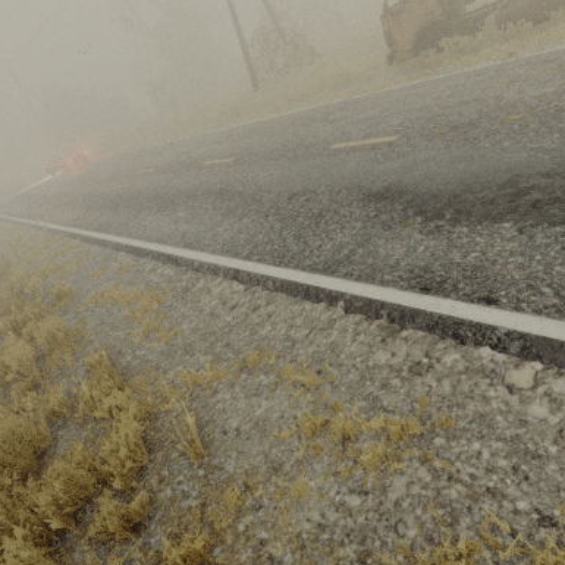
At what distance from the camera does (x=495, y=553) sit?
113 inches

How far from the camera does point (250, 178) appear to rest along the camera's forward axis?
9814 mm

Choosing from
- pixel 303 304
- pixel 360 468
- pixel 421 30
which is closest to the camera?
pixel 360 468

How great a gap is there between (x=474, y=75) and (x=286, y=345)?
7627 mm

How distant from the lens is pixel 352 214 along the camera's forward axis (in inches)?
254

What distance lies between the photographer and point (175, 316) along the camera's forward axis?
6563 millimetres

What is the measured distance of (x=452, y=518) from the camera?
310cm

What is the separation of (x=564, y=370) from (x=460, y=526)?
131 centimetres

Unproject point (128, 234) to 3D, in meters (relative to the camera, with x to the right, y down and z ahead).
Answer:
(-3.62, -1.15, 10.50)

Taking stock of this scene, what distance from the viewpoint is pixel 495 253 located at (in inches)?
183

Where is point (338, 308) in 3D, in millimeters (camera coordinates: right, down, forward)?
(549, 249, 5146)

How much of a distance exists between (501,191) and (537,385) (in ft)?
8.43

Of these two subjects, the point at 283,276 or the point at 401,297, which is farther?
the point at 283,276

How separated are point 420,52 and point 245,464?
12427 mm

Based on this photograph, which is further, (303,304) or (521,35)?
(521,35)

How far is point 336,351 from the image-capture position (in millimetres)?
4675

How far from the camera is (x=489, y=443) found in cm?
339

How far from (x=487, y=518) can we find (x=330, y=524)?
3.05 ft

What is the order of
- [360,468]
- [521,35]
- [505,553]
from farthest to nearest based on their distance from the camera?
1. [521,35]
2. [360,468]
3. [505,553]

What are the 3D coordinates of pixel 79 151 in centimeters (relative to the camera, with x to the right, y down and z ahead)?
(-1333, -858, 2854)

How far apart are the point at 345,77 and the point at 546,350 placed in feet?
45.9

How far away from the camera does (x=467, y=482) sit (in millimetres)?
3240

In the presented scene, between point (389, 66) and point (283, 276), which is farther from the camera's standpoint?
point (389, 66)
